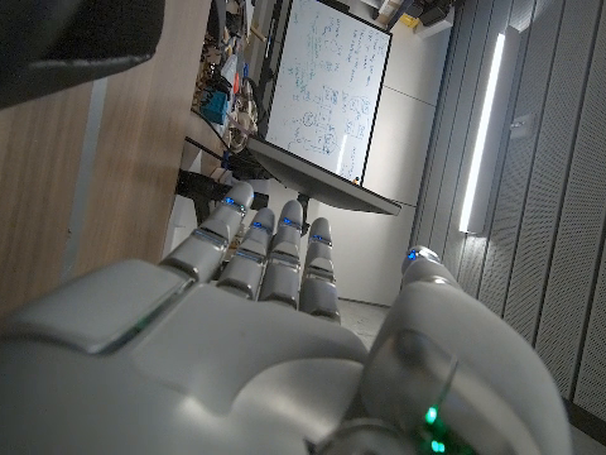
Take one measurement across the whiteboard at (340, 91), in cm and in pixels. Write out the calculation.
Real span ≈ 75.9 cm
Edge pixels: (277, 79), (377, 99)
Span in pixels = √((377 - 277)² + (99 - 79)²) = 102 px
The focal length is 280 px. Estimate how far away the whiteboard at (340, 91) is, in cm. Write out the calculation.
Depth = focal length × real span / span in pixels = 280 × 75.9 / 102 = 208.4 cm
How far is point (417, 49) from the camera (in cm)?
252.2
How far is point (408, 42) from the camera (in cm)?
249.7
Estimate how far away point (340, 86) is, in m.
2.084
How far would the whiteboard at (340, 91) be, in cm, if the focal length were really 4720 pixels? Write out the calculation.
Depth = focal length × real span / span in pixels = 4720 × 75.9 / 102 = 3512.2 cm
